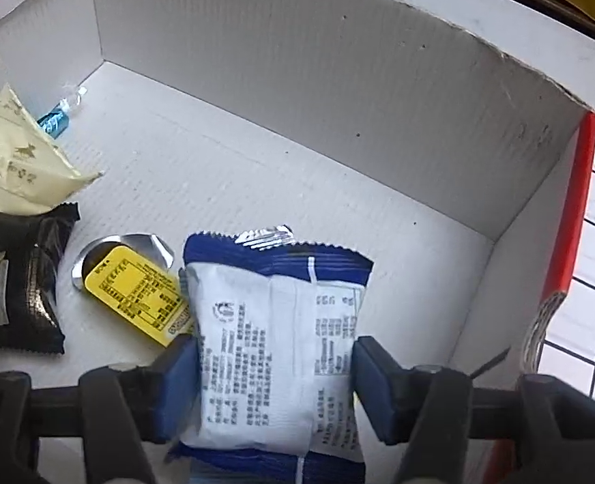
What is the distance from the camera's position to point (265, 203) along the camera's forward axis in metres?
0.262

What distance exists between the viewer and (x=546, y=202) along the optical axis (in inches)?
7.36

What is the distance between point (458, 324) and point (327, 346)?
0.121 meters

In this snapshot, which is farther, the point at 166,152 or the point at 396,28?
the point at 166,152

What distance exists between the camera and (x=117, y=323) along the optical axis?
219 mm

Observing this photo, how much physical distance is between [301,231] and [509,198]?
0.106 meters

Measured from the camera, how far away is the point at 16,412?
0.071 meters

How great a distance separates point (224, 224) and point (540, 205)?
150 mm

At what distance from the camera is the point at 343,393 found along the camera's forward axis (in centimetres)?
13.6

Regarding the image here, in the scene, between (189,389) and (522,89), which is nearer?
(189,389)

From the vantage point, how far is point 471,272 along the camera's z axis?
253 mm

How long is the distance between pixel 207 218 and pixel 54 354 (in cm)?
10.2

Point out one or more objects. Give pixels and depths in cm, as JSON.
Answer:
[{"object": "blue packet", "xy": [281, 344], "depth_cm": 14.1}]

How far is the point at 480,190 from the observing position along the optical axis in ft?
0.791

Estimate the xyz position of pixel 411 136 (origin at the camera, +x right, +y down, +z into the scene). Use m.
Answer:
(0.056, -0.051, 0.240)

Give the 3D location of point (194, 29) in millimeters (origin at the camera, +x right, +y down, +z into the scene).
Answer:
(-55, -115, 252)

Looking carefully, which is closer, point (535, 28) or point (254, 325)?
point (254, 325)

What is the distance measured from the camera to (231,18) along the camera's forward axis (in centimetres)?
23.7
